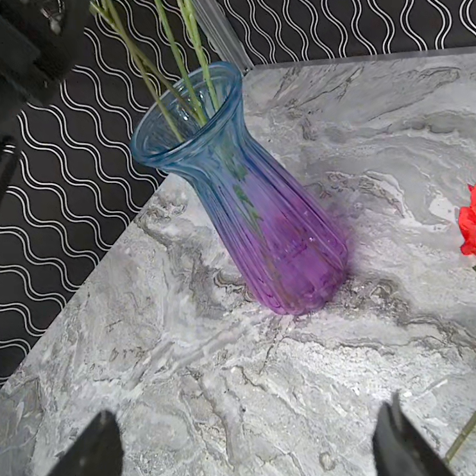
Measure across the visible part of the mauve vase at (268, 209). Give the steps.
Actual span ~ 22.2 cm
Opposite edges: (169, 94), (336, 289)
Apparent span = sqrt((336 - 169)**2 + (289 - 94)**2) = 257 px
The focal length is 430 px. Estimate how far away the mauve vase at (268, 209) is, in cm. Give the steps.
Depth = focal length * actual span / apparent span = 430 * 22.2 / 257 = 37.1 cm
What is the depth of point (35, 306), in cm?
69.0
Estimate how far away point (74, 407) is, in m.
0.507
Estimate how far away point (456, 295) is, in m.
0.355
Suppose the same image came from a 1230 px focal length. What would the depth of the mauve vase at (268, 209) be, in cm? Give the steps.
Depth = focal length * actual span / apparent span = 1230 * 22.2 / 257 = 106.2 cm
